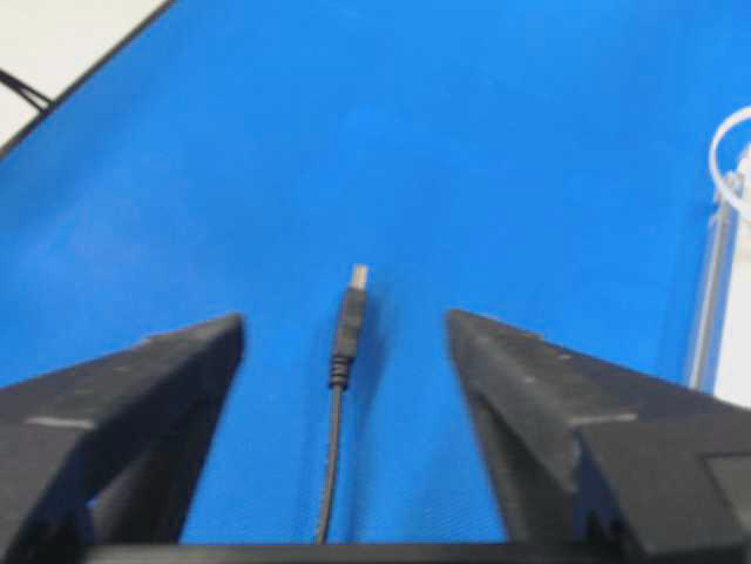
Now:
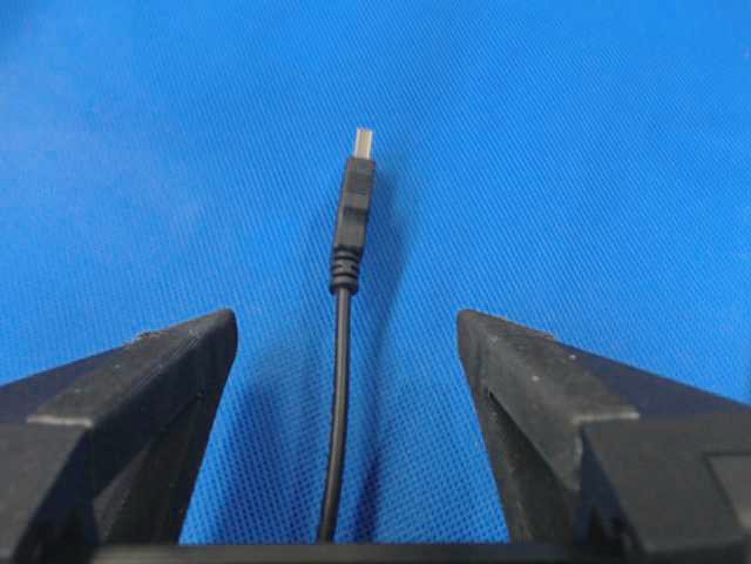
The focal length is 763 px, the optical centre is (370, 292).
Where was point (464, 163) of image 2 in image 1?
[435, 300]
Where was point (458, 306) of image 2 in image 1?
[424, 415]
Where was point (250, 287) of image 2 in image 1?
[260, 390]
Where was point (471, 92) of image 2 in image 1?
[445, 241]
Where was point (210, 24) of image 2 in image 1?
[239, 173]
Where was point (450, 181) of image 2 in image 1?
[423, 313]
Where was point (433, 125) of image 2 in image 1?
[413, 266]
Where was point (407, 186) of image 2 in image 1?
[390, 315]
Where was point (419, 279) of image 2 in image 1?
[394, 391]
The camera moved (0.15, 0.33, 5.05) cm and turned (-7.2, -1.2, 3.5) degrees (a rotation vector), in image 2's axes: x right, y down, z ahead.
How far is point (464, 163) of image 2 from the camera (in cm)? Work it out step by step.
In image 1: (435, 300)
Lens distortion: small
Without the rotation = (435, 300) rotated by (7.2, 1.2, -3.5) degrees = (449, 199)
Parallax in y = 199 - 163 = 36 px
Pixels from centre = 199 - 292 = -93 px
Depth = (focal length × move down - pixels from centre × move ahead) / parallax = (763 × 0.33 - (-93) × 5.05) / 36 = (251.79 - (-469.65)) / 36 = 721.44 / 36 = 20.0 cm
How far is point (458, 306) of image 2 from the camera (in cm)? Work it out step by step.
In image 1: (424, 415)
Lens distortion: small
Without the rotation = (424, 415) rotated by (7.2, 1.2, -3.5) degrees = (444, 314)
Parallax in x = 444 - 458 = -14 px
Pixels from centre = 444 - 370 = 74 px
Depth = (focal length × move right - pixels from centre × move ahead) / parallax = (763 × 0.15 - 74 × 5.05) / (-14) = (114.45 - 373.7) / (-14) = -259.25 / (-14) = 18.5 cm
